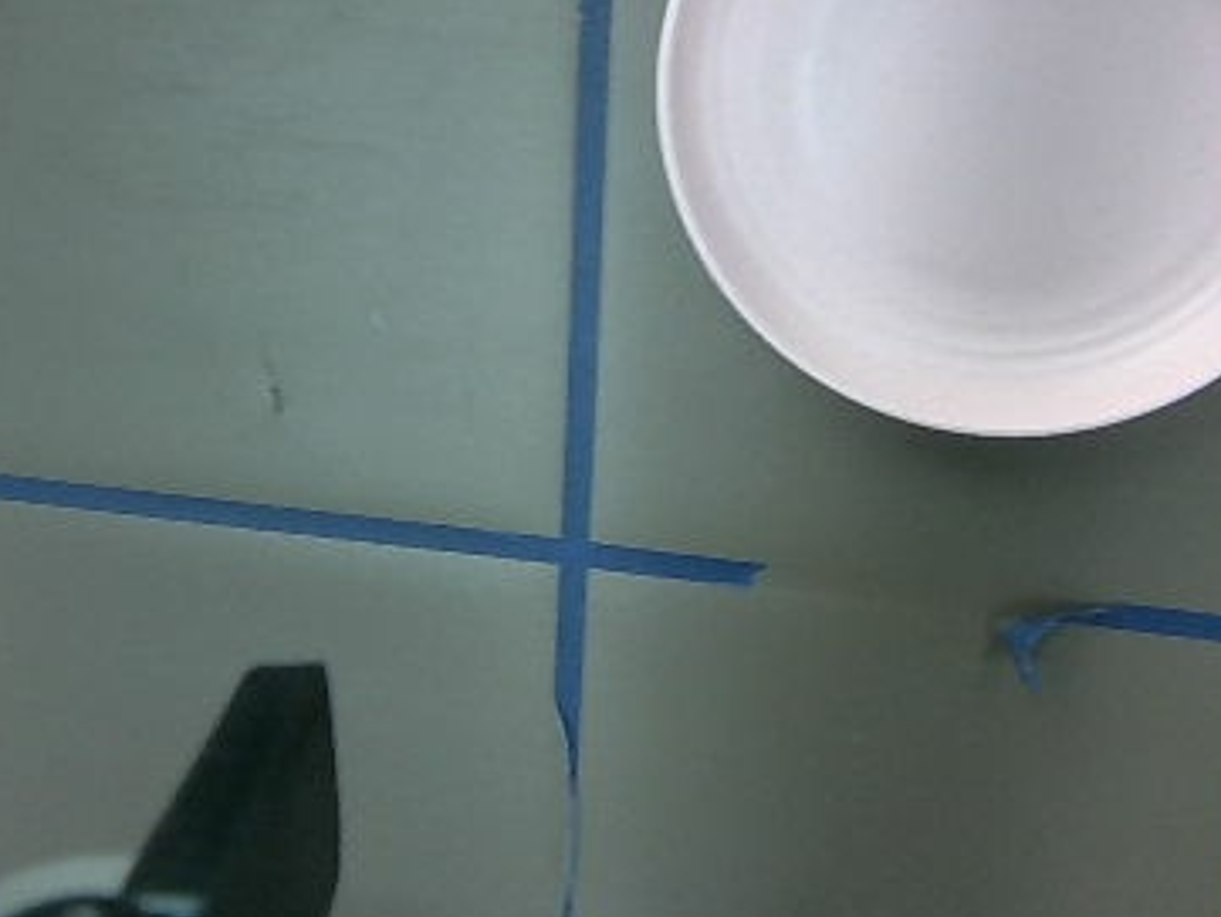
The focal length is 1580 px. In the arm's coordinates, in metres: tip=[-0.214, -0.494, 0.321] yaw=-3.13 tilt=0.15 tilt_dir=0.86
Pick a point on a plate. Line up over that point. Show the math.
Plate: at (1026, 62)
Where the gripper would land: (861, 101)
Offset right in the picture ≈ 0.046 m
Offset up in the picture ≈ 0.011 m
Picture right, in the arm's axes = (cos(yaw), sin(yaw)) = (cos(-3.13), sin(-3.13)) = (-1.000, -0.012)
Picture up, in the arm's axes = (-sin(yaw), cos(yaw)) = (0.012, -1.000)
Move = offset right · picture right + offset up · picture up = 0.046 · (-1.000, -0.012) + 0.011 · (0.012, -1.000) = (-0.046, -0.012) m
New position = tip + move = (-0.214, -0.494) + (-0.046, -0.012) = (-0.260, -0.506) m
Distance to move = √((-0.046)² + (-0.012)²) = 0.048 m
Lined up already (within 0.02 m)? 0.048 ≥ 0.02, so no
